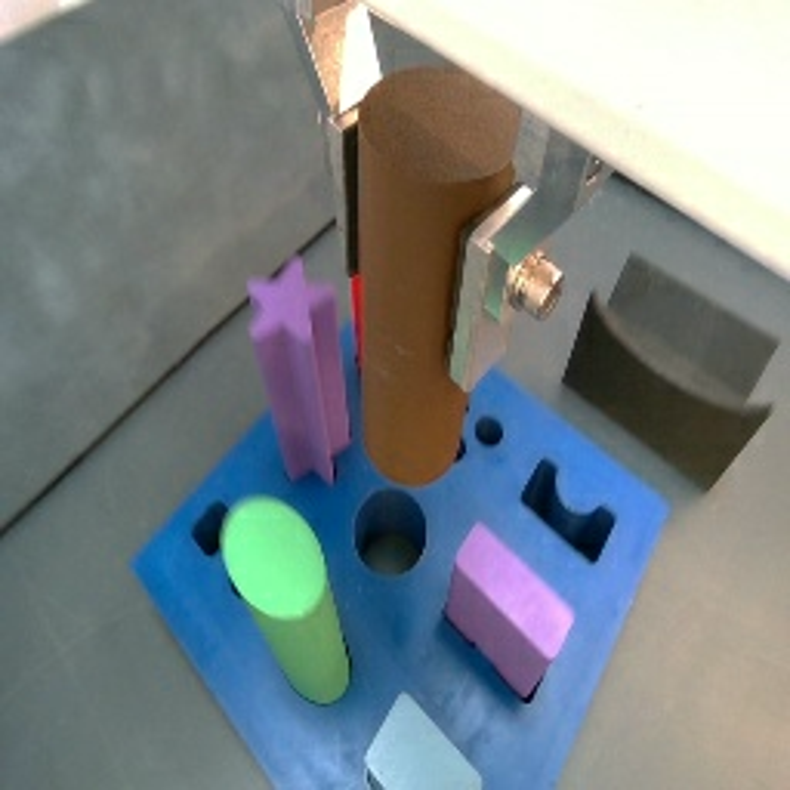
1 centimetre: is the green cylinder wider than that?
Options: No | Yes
Yes
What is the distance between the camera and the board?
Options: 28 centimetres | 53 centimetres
28 centimetres
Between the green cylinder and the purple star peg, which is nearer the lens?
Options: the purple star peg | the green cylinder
the green cylinder
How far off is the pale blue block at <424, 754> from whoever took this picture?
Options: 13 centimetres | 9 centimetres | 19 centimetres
19 centimetres
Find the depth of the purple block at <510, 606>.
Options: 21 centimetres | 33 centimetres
21 centimetres
